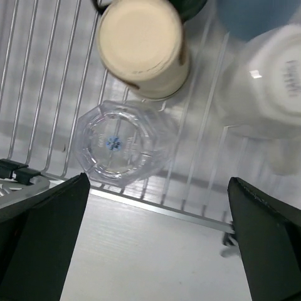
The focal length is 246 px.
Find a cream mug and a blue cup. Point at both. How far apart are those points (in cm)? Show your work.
Cream mug: pixel (143, 45), depth ≈ 17.6 cm
Blue cup: pixel (256, 16), depth ≈ 20.1 cm
Offset in the image plane ≈ 9.8 cm
Depth offset = 20.1 - 17.6 = 2.5 cm
Distance = √(offset in the image plane² + depth offset²) = √(9.8² + 2.5²) = 10.1 cm
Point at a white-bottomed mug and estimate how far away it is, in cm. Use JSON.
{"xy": [291, 78], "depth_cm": 14.4}
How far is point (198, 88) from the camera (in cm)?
30.4
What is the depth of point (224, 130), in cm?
30.5
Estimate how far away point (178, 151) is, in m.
0.314
